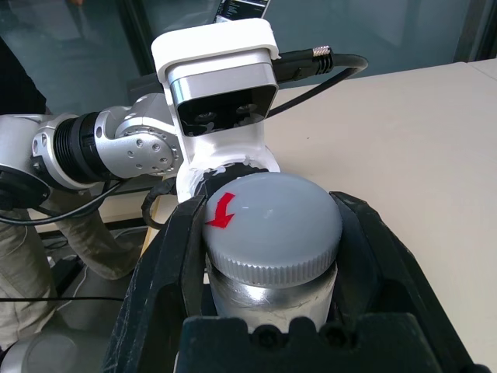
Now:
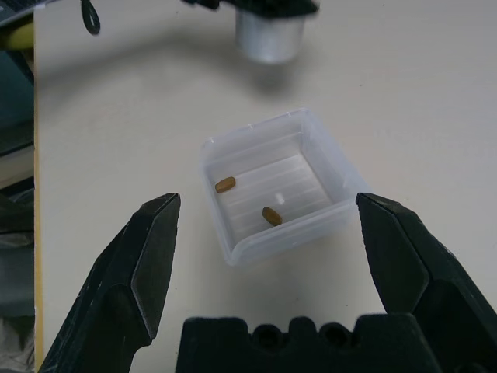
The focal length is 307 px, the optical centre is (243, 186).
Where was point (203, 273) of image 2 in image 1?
out of view
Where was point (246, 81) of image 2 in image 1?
hidden
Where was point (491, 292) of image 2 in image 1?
out of view
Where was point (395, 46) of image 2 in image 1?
out of view
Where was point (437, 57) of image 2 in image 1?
out of view
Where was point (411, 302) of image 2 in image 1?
on the gripper
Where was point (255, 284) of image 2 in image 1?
out of view
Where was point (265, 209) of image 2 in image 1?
out of view
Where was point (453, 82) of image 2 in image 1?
out of view
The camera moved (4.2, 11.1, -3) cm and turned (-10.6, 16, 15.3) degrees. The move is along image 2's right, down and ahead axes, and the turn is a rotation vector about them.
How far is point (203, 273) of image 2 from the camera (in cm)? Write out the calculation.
Match in image 1: out of view, so can't triangulate
Estimated depth ≈ 22.3 cm
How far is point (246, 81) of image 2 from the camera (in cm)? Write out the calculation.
Match in image 1: hidden, so can't triangulate
Estimated depth ≈ 36.2 cm
